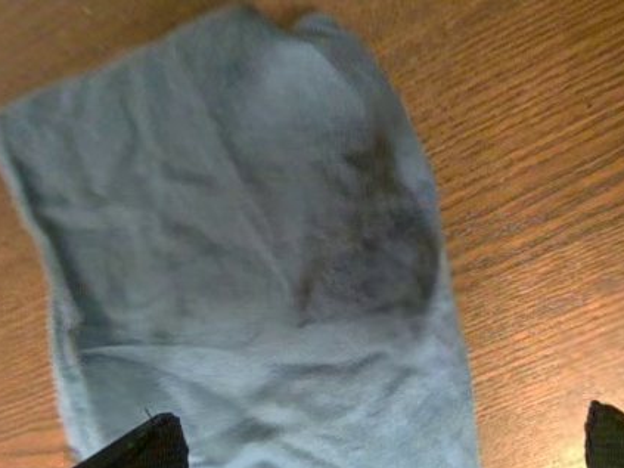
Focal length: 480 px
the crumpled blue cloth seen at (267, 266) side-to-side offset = left: 0.039 m
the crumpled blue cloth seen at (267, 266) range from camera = 0.189 m
